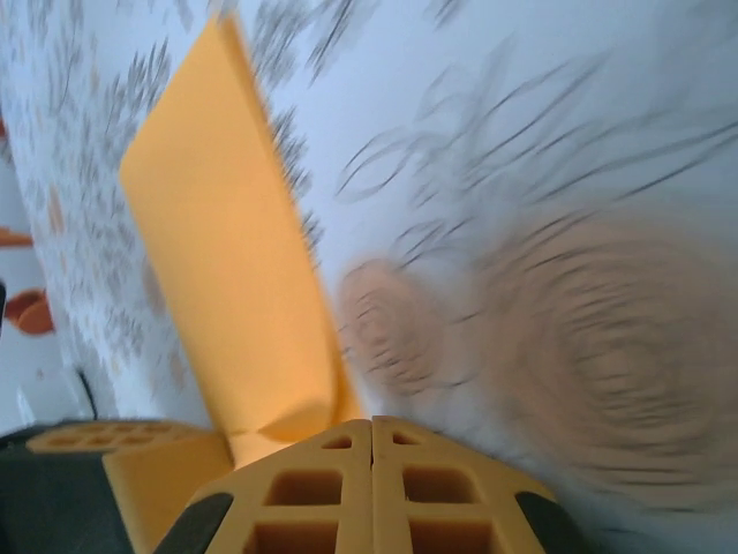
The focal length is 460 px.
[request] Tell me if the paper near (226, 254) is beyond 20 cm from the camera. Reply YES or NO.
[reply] NO
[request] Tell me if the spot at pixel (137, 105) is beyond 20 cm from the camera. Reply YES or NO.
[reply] NO
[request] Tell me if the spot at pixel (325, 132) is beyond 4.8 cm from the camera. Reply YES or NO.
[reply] YES
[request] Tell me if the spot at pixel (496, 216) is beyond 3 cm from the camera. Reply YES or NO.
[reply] YES
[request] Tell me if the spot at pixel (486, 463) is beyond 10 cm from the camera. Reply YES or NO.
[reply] NO
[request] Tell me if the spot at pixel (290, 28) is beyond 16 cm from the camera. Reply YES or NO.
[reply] NO
